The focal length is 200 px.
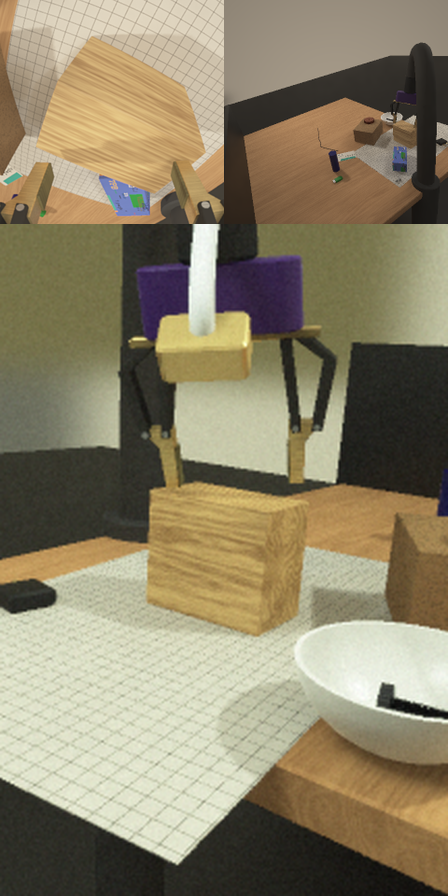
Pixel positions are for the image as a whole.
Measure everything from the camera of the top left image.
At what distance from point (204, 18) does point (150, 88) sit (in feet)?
0.273

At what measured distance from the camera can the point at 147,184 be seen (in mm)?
149

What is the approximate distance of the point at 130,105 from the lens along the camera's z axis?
0.390ft

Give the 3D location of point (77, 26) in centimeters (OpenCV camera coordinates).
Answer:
(-3.1, -7.7, 17.2)

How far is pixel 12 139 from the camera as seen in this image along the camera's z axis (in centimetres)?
22.6

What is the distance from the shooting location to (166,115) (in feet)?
0.431

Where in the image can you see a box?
[126,197]

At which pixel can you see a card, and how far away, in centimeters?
[7, 176], 34.3 centimeters

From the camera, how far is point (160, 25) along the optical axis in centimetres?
16.3

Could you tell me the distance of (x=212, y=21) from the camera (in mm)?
152

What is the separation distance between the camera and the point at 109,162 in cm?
13.8

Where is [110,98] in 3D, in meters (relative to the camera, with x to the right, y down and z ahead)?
(-0.001, -0.008, 0.115)

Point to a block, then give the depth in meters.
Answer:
[120,118], 0.114 meters

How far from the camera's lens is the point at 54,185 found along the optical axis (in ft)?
1.095
